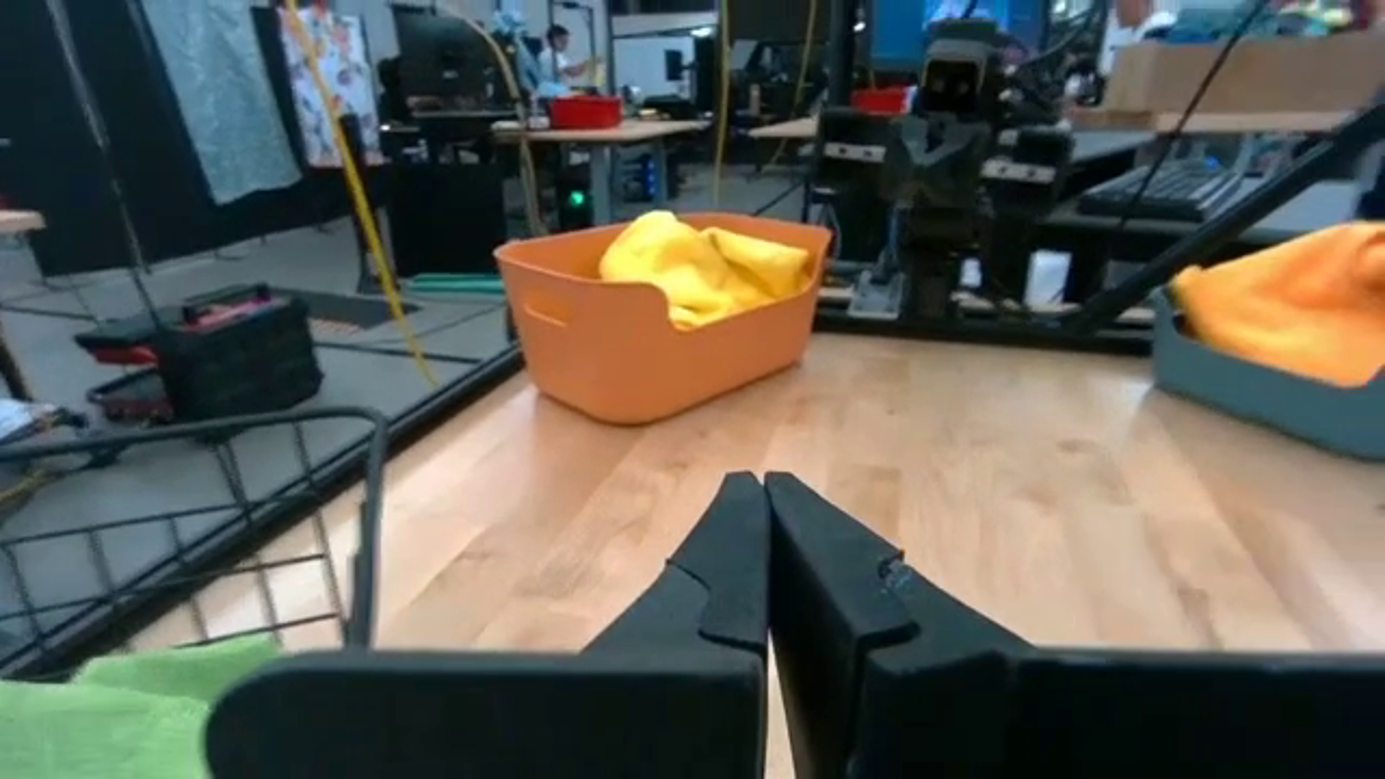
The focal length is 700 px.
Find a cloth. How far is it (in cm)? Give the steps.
Location: (204, 31)
Opposite edges: (179, 104), (265, 76)
Apparent span = √((265 − 179)² + (104 − 76)²) = 90 px
Real span ≈ 67.5 cm
Depth = focal length × real span / apparent span = 700 × 67.5 / 90 = 525.0 cm
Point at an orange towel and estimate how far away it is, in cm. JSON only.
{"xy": [1282, 306], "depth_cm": 52.6}
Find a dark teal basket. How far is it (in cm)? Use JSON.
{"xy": [1310, 410], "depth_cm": 48.5}
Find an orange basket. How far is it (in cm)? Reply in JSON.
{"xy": [632, 368], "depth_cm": 51.7}
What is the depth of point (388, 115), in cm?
431.2
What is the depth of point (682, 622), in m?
0.063
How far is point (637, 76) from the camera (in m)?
5.323
